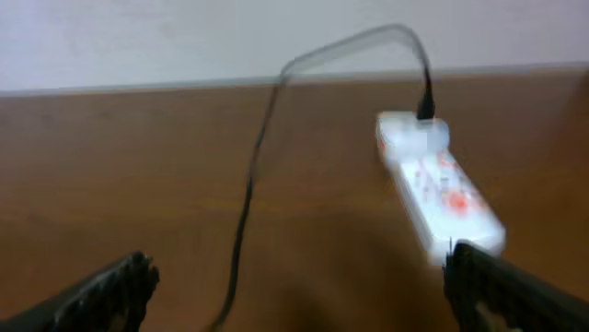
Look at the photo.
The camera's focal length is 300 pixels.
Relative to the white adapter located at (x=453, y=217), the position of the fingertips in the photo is lower.
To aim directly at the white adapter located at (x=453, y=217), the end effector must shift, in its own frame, down.
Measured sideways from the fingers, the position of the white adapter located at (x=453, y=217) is 0.137 m to the right.
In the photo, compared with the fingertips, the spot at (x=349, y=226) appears higher.
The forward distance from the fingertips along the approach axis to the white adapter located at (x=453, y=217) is 0.141 m.
